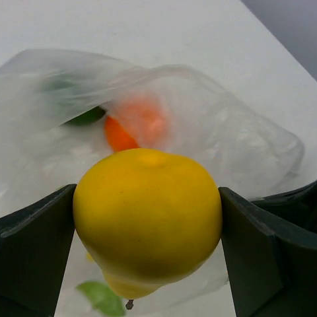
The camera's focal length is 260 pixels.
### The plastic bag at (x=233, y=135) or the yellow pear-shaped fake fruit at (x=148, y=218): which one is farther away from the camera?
plastic bag

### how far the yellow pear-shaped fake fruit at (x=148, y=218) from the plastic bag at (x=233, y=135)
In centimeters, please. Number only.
32.5

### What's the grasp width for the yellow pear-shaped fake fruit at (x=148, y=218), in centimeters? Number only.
7.0

